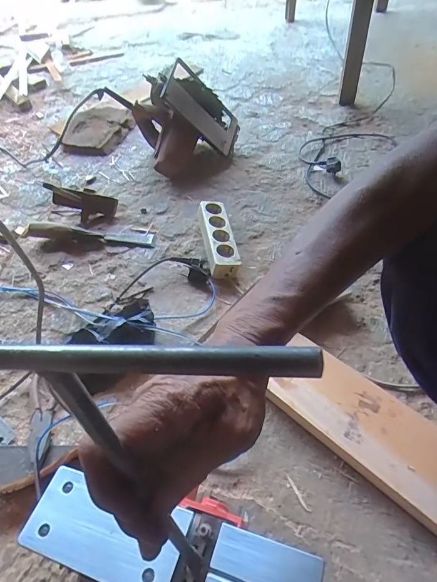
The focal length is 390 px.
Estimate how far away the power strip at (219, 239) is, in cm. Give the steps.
Edge pixels: (209, 201), (228, 277)
Real size ≈ 16.8 cm
Size in pixels = √((228 - 209)² + (277 - 201)²) = 78 px
Distance = focal length × real size / size in pixels = 390 × 16.8 / 78 = 84.0 cm
